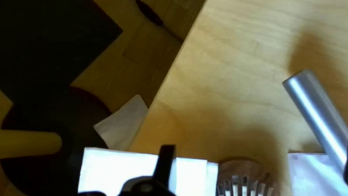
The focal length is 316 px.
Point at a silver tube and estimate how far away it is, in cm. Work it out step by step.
Pixel: (318, 114)
Opposite edges: (311, 128), (338, 112)
Size in the image = sqrt((338 - 311)^2 + (128 - 112)^2) = 31 px
Real size: about 2.0 cm
Depth = focal length * real size / size in the image = 316 * 2.0 / 31 = 20.4 cm
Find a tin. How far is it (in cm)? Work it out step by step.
Pixel: (246, 191)
Opposite edges: (216, 191), (278, 194)
Size in the image = sqrt((278 - 216)^2 + (194 - 191)^2) = 62 px
Real size: about 4.0 cm
Depth = focal length * real size / size in the image = 316 * 4.0 / 62 = 20.4 cm
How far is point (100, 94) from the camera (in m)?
0.982
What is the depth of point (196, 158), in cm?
21.9
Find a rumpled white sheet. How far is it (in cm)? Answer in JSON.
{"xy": [309, 191], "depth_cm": 20.7}
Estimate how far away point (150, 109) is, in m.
0.221
